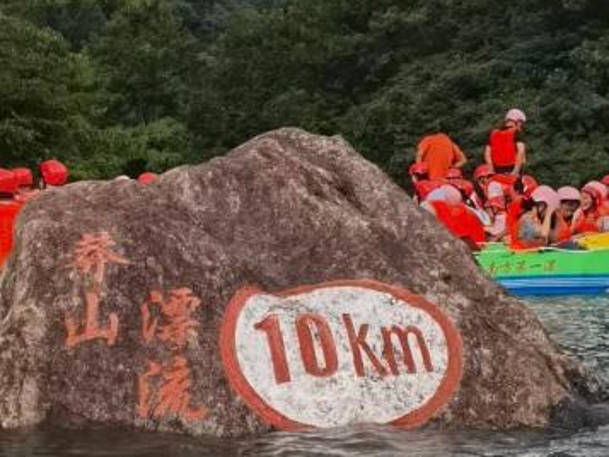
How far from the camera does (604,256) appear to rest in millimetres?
15833

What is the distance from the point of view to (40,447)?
21.2 feet

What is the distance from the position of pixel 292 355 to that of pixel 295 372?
0.09 meters

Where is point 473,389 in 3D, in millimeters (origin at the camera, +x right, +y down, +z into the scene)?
(851, 813, 7105)

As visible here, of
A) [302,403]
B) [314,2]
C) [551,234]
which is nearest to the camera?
[302,403]

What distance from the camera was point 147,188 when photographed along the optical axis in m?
7.74

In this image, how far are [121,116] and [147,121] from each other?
1.00 meters

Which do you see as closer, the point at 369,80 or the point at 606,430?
the point at 606,430

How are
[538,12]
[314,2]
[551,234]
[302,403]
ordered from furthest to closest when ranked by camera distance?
[314,2] → [538,12] → [551,234] → [302,403]

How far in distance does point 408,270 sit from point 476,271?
417 millimetres

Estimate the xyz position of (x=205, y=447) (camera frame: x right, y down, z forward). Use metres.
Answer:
(-0.46, 1.03, 6.53)

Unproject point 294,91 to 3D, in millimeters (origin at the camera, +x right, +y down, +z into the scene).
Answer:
(-330, -4426, 44644)

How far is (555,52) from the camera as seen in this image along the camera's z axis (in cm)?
3780

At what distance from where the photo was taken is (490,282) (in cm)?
764

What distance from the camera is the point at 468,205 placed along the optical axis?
59.1 ft

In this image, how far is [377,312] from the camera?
7.24 m

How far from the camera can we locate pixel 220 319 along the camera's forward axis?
710cm

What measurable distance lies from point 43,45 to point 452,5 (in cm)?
1721

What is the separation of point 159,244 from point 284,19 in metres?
39.4

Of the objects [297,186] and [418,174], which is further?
[418,174]

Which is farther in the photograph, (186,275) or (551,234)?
(551,234)

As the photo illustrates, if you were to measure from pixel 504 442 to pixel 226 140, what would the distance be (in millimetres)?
39468

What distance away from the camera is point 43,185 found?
1405 centimetres
